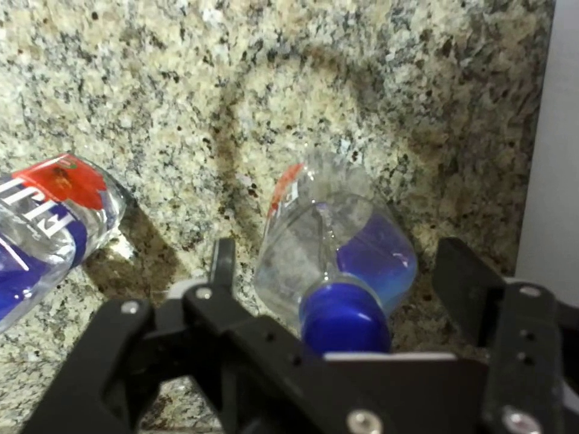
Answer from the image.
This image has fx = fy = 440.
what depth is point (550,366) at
89 millimeters
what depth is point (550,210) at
288 millimeters
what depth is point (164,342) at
110 millimeters
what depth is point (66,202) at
247 millimeters
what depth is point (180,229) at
328 millimeters
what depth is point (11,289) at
200 millimeters
